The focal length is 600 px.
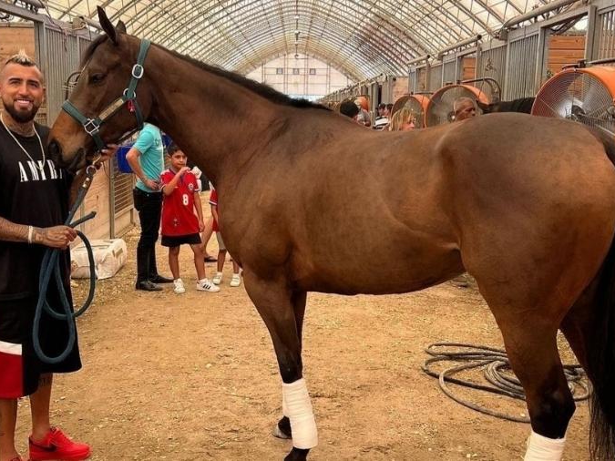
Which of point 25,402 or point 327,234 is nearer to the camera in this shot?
point 327,234

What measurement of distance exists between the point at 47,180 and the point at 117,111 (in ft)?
1.45

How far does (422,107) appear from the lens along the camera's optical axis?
8444mm

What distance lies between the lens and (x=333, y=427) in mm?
3313

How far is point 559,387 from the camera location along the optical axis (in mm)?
2187

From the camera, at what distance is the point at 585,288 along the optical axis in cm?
226

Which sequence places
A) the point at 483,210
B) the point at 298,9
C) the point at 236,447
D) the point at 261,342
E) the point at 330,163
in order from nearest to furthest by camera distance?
the point at 483,210 → the point at 330,163 → the point at 236,447 → the point at 261,342 → the point at 298,9

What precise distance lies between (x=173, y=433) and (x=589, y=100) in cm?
321

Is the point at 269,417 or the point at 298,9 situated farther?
the point at 298,9

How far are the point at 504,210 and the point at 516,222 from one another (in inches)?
2.2

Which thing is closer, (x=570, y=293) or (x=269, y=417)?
(x=570, y=293)

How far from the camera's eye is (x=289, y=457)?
9.28ft

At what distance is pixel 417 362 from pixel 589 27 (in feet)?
9.81

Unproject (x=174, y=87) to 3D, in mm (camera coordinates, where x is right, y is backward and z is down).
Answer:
(-640, -2854, -685)

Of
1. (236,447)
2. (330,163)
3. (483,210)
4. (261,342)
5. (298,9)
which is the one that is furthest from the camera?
(298,9)

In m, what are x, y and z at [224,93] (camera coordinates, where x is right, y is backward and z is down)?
(-0.40, -2.88, -0.66)

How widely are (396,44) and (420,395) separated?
26386 mm

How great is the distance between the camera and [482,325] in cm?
523

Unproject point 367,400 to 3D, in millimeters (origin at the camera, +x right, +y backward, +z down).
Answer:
(364, -3656, 1033)

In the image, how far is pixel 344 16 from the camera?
29.5 m

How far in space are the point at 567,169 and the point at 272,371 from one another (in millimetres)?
2625

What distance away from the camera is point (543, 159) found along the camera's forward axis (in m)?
2.03

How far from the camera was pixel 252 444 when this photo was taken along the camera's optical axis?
3.13 meters
